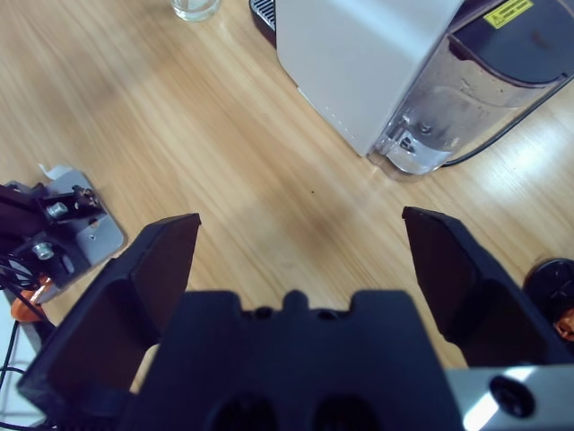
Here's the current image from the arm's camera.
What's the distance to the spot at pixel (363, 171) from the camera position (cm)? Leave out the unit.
32.2
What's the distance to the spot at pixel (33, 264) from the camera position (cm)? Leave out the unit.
24.7
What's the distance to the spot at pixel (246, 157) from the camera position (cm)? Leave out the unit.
31.9
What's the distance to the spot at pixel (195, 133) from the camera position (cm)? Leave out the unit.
32.4
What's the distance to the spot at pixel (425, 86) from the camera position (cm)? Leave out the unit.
20.2
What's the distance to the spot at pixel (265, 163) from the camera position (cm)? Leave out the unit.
31.9
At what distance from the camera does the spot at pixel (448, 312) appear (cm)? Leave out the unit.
8.5
